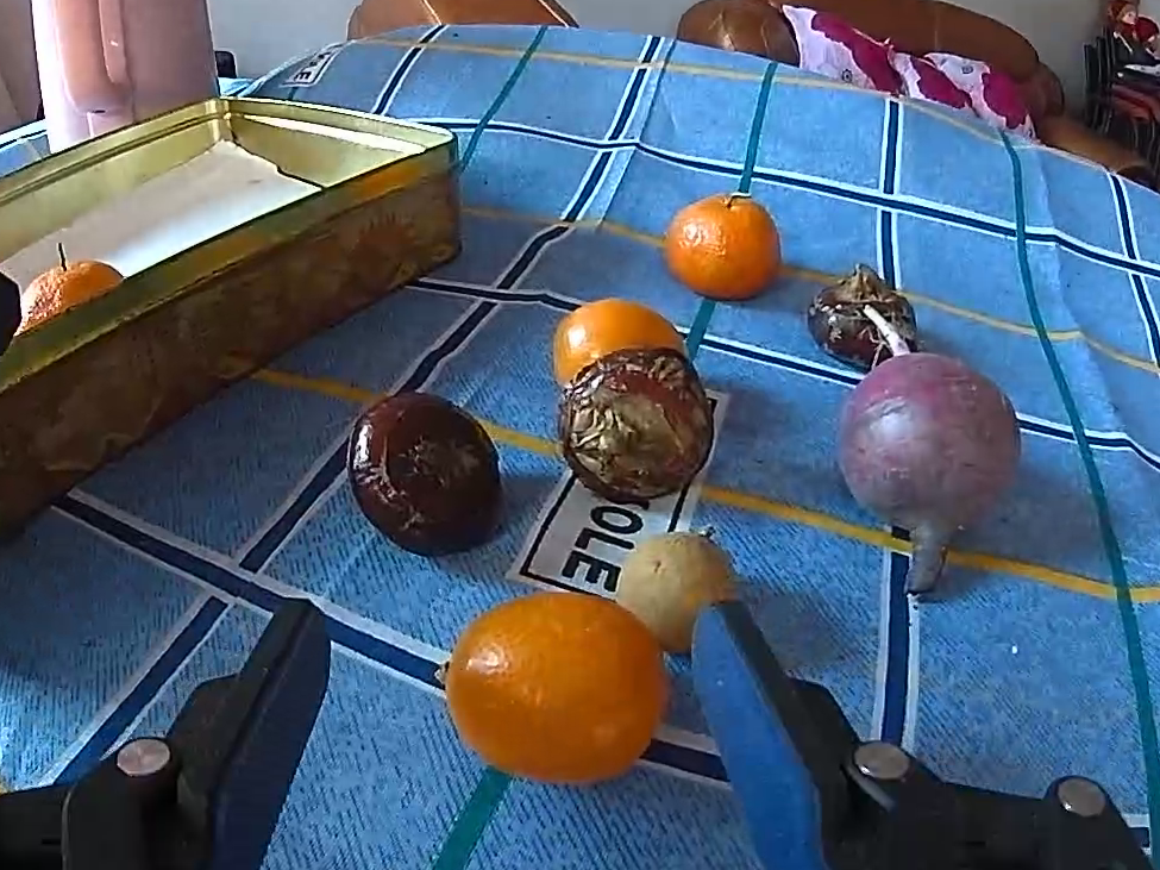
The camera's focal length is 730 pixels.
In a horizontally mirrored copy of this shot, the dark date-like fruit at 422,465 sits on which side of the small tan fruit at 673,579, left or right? Right
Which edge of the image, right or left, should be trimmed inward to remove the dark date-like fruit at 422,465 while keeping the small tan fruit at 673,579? Left
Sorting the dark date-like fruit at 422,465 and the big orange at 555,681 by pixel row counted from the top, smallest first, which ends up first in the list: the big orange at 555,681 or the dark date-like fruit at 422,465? The dark date-like fruit
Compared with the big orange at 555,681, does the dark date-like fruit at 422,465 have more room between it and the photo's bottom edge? Yes
